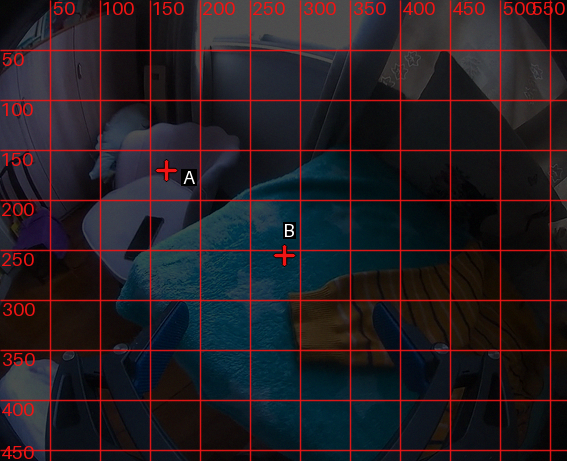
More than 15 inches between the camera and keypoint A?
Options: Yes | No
Yes

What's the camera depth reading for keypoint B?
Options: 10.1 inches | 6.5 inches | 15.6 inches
10.1 inches

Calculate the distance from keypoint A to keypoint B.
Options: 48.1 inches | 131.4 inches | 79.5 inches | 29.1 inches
29.1 inches

